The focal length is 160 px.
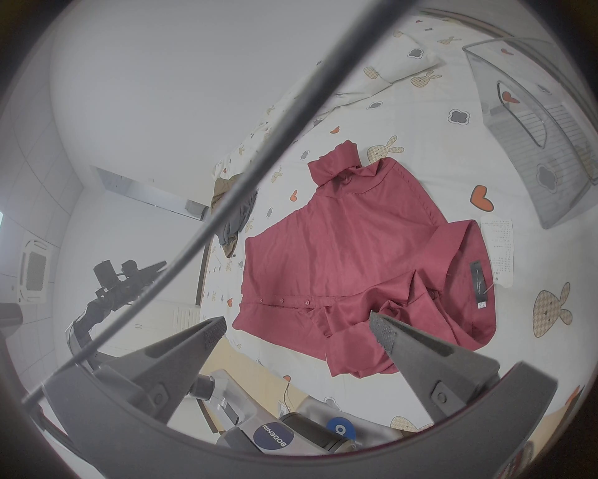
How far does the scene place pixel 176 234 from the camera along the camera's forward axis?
2.877m

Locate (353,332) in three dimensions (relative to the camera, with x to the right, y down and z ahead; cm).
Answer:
(8.1, 13.7, 21.2)

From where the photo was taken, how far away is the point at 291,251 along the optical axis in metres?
0.443

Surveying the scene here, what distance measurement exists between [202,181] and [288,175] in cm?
165.8

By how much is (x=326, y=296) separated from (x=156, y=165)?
2262 millimetres

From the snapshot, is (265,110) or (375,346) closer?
(375,346)

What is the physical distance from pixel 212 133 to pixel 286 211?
119.7 cm

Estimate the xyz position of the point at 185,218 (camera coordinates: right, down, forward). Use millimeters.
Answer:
(-2526, -469, 3144)

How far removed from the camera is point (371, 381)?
0.652 ft

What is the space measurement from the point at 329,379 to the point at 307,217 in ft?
1.226

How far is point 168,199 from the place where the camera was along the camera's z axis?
9.426ft

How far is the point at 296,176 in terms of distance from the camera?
21.38 inches

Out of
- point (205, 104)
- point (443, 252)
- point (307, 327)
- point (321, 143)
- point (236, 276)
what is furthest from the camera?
point (205, 104)

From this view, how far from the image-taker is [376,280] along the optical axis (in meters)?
0.246

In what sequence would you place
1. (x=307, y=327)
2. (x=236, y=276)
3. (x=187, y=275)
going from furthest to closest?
(x=187, y=275) → (x=236, y=276) → (x=307, y=327)

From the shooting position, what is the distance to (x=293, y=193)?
1.720 ft

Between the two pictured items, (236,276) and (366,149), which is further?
(236,276)

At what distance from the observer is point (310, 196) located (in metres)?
0.453

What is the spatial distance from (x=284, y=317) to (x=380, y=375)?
24.9 centimetres

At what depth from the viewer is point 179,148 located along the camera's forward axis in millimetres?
1229

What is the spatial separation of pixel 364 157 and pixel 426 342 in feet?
1.263

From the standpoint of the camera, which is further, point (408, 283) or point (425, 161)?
point (425, 161)

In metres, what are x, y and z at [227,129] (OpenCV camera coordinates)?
(-0.572, -0.884, 1.088)
